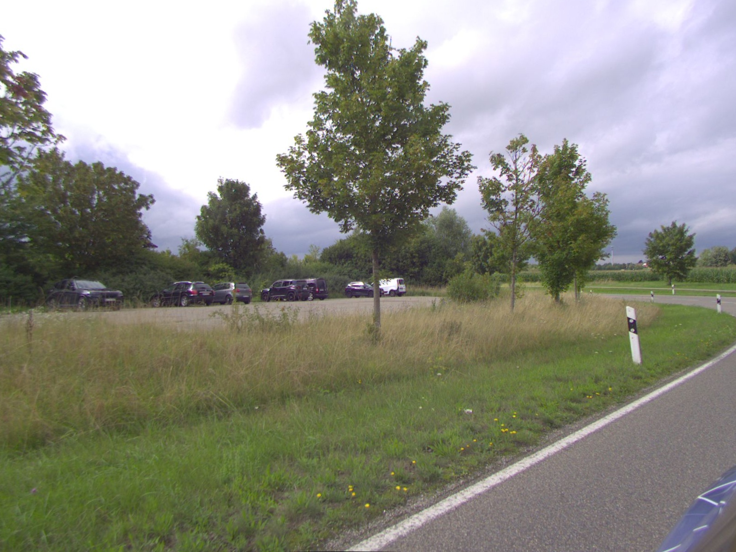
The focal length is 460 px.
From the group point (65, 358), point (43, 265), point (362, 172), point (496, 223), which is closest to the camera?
point (65, 358)

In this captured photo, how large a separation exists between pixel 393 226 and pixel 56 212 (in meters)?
26.9

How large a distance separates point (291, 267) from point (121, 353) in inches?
1438

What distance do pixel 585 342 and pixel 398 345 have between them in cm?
529

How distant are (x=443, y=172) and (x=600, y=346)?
5705 millimetres

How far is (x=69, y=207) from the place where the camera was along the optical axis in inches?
1272

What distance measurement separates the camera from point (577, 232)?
20.4m

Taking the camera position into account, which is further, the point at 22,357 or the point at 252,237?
the point at 252,237

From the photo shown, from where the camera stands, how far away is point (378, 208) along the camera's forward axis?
978cm

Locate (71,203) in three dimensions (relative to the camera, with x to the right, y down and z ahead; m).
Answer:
(-18.94, -4.46, 28.26)

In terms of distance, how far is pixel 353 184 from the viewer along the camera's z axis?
968 centimetres

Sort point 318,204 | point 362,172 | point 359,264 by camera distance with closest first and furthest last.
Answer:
point 362,172 < point 318,204 < point 359,264

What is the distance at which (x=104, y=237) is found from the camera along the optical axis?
30.0m

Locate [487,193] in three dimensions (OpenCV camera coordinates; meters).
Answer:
(4.37, -2.91, 16.95)

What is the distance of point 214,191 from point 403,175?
1506 inches

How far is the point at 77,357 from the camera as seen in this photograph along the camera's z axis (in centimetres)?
667

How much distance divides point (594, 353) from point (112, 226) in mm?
34969

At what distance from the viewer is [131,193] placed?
105ft

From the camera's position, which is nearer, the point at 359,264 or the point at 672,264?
the point at 359,264

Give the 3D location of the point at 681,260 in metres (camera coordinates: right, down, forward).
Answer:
(39.62, -1.92, 59.96)

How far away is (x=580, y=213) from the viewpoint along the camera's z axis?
65.4 ft

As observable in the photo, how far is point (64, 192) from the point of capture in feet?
90.2

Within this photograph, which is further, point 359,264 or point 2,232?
point 359,264
